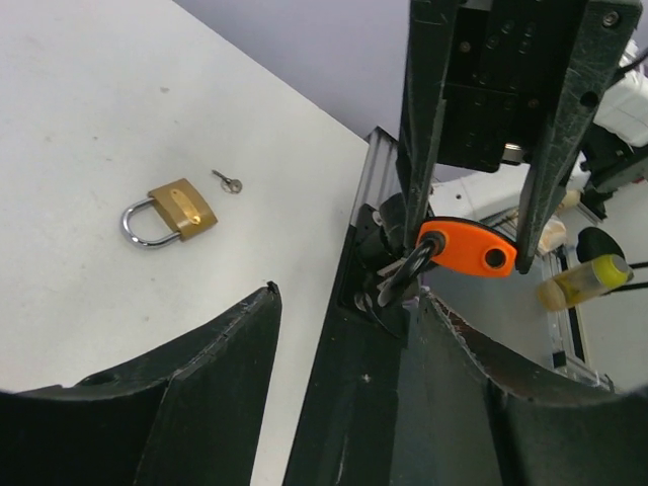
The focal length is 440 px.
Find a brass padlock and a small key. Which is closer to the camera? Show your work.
Brass padlock: at (180, 207), depth ≈ 50.1 cm
Small key: at (231, 186), depth ≈ 57.8 cm
Comparison: 50.1 < 57.8
Closer to the camera: brass padlock
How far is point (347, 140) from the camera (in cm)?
78.3
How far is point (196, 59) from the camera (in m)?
0.65
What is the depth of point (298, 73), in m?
0.79
